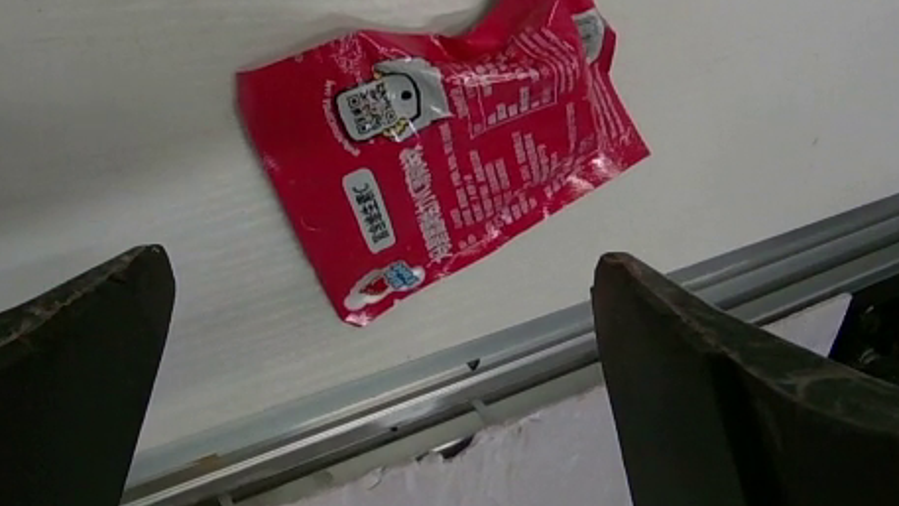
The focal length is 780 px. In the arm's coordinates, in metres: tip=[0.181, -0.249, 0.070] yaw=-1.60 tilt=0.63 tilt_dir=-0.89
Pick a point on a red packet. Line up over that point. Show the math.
Red packet: pixel (418, 148)
Going straight down, the gripper lands at: (289, 168)
Error right in the image ≈ 0.032 m
Error up in the image ≈ 0.000 m
Image right, in the arm's axes = (cos(yaw), sin(yaw)) = (cos(-1.60), sin(-1.60)) = (-0.029, -1.000)
Image up, in the arm's axes = (-sin(yaw), cos(yaw)) = (1.000, -0.029)
Move = error right × image right + error up × image up = 0.032 × (-0.029, -1.000) + 0.000 × (1.000, -0.029) = (-0.001, -0.032) m
Goal = tip + move = (0.181, -0.249) + (-0.001, -0.032) = (0.180, -0.281) m
Length of the move = √((-0.001)² + (-0.032)²) = 0.032 m
Lined up before moving (within 0.02 m)? 0.032 ≥ 0.02, so no
